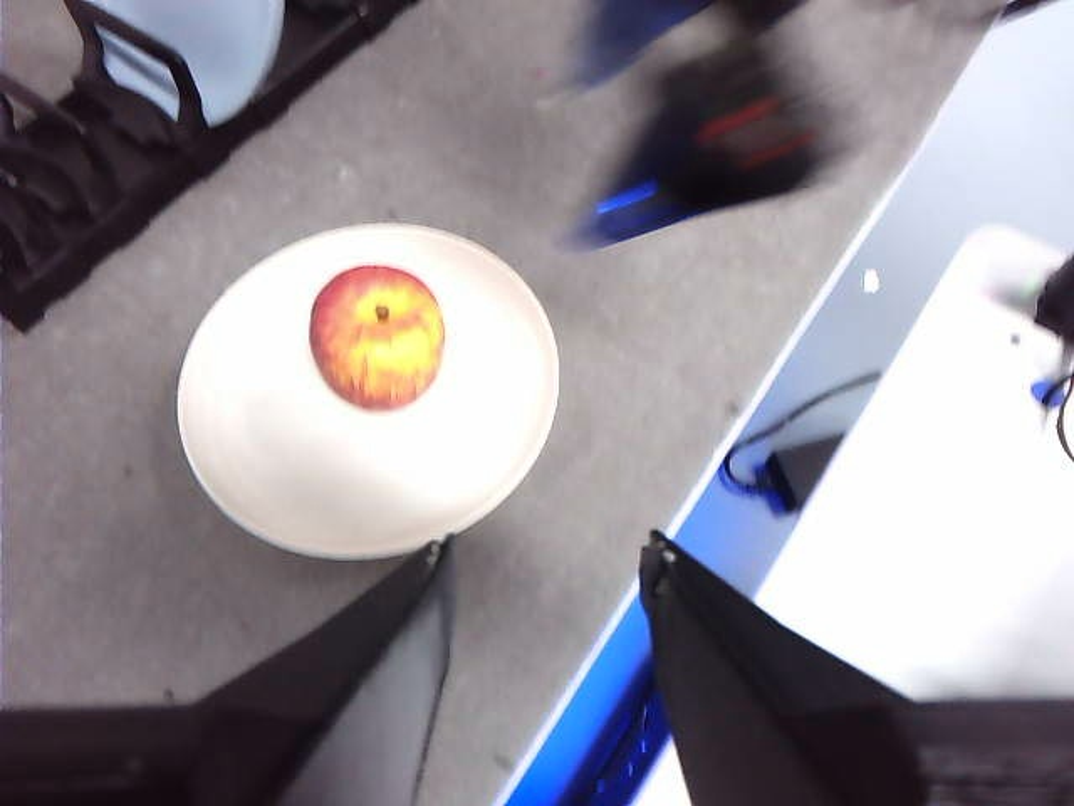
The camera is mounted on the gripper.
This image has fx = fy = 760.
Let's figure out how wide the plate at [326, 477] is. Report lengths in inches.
approx. 7.9 inches
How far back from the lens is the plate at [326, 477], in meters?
approx. 0.404 meters
